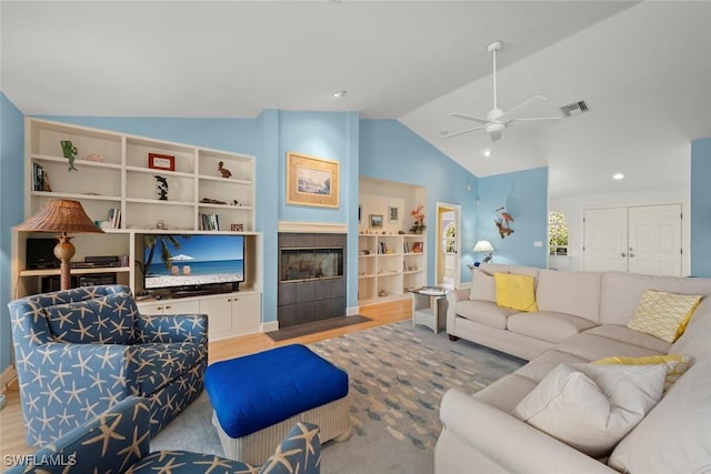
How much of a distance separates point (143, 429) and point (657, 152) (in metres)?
7.43

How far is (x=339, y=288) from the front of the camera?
452 centimetres

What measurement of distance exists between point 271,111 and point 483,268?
3425mm

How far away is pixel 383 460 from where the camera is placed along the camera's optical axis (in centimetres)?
161

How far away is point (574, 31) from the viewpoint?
312 cm

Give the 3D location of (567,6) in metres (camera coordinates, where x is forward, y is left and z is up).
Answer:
(2.66, -1.93, 2.11)

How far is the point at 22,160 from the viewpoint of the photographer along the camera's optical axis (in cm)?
258

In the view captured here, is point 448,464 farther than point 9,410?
No

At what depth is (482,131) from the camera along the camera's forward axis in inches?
216

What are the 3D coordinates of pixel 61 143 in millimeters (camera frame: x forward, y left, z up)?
(2912, 2936, 932)

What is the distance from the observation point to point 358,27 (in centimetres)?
254

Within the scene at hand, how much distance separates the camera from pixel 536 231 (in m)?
6.29

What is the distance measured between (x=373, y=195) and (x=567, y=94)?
131 inches

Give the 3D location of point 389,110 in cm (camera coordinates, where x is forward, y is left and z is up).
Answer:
(483, -56, 210)

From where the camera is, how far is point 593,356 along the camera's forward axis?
193 centimetres

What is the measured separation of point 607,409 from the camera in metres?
0.93

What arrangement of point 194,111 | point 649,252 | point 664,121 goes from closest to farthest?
point 194,111 → point 664,121 → point 649,252

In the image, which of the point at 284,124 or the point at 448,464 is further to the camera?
the point at 284,124

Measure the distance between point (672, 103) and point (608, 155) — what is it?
1526 mm

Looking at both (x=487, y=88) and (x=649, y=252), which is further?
(x=649, y=252)

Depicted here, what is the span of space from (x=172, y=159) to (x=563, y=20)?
450 cm

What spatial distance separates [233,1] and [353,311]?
3.92m

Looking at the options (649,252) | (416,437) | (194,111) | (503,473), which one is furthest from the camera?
(649,252)
